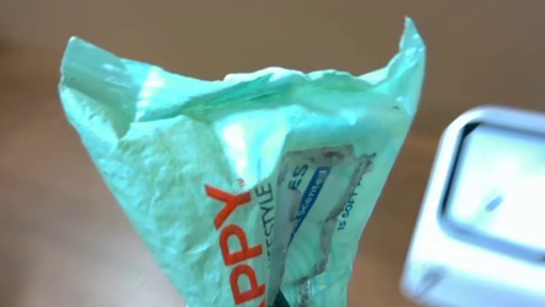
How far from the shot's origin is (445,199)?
27.0cm

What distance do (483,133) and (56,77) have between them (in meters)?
0.55

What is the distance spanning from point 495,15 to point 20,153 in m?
0.51

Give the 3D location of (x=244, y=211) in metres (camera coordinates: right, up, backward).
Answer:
(-0.005, -0.010, -0.068)

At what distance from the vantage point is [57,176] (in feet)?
1.44

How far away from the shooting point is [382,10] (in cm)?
31.9

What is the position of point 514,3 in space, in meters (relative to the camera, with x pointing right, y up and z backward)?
(0.158, 0.098, -0.271)

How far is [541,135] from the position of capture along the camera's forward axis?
26.4 centimetres

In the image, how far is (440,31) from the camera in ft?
1.02

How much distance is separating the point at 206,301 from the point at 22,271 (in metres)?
0.39

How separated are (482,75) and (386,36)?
0.08 m

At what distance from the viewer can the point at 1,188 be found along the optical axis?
1.458 feet

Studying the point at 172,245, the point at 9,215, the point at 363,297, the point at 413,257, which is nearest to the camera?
the point at 172,245

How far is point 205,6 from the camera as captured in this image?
1.330 feet

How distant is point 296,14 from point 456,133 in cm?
17.1

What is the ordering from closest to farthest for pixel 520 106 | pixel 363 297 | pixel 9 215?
pixel 363 297 → pixel 520 106 → pixel 9 215

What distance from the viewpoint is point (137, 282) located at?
34.2 centimetres

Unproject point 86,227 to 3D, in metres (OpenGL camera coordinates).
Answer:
(-0.187, -0.074, -0.389)

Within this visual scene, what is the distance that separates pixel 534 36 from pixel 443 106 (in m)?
0.09

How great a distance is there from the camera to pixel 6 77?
0.59m

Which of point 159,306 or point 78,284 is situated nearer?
point 159,306

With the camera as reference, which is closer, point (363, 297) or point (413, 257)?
point (413, 257)

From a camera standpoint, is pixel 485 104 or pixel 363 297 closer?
pixel 363 297
